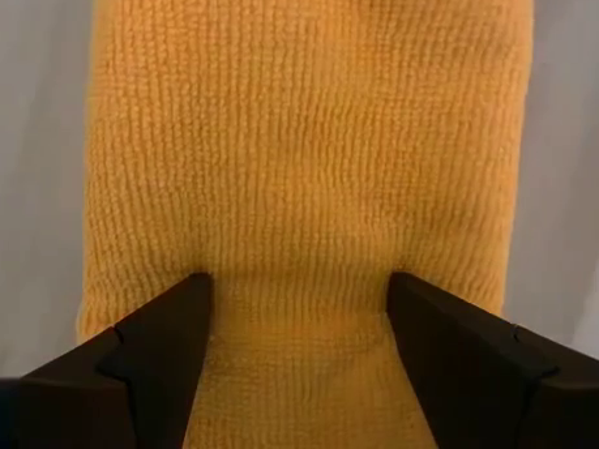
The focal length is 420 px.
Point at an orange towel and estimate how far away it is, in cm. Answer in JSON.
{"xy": [306, 101], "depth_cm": 9.3}
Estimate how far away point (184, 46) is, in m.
0.089
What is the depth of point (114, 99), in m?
0.091
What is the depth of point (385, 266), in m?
0.100
